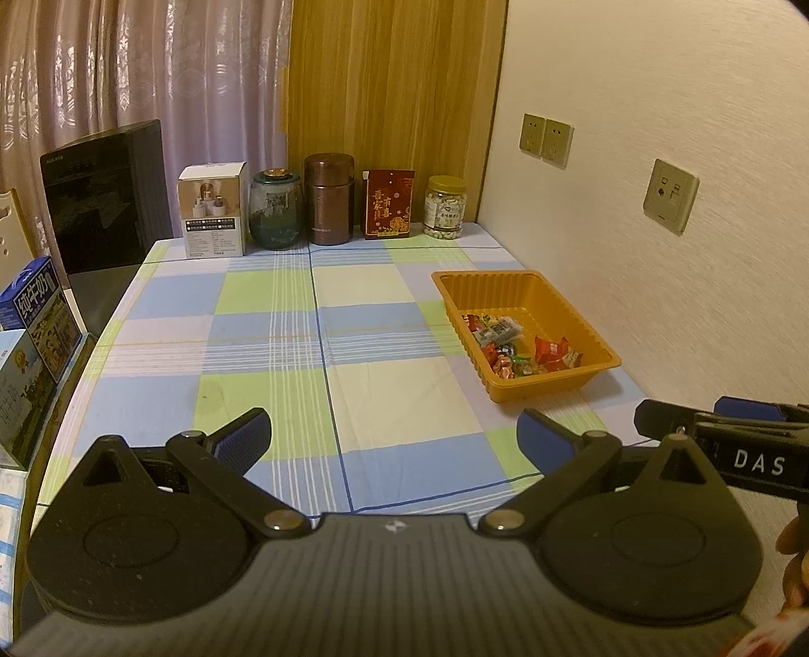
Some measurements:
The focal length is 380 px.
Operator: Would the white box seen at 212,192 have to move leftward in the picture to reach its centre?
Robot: no
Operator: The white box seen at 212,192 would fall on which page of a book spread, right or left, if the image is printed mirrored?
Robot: right
